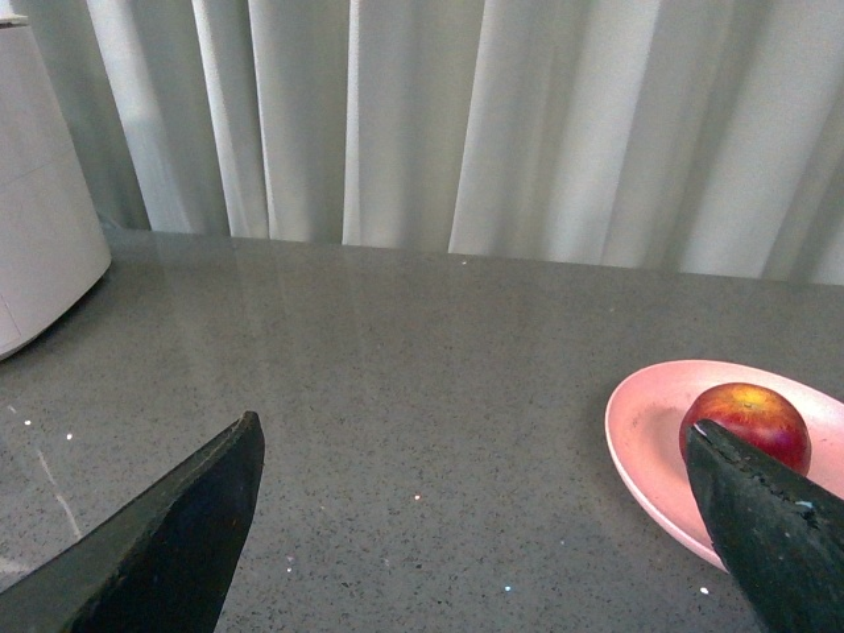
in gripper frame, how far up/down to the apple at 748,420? 165 millimetres down
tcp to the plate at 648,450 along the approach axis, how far 236 millimetres
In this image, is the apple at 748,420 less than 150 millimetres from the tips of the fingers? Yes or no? no
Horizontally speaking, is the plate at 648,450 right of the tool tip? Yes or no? yes
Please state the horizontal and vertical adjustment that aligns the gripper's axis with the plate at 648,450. 174 millimetres to the right, 229 millimetres down
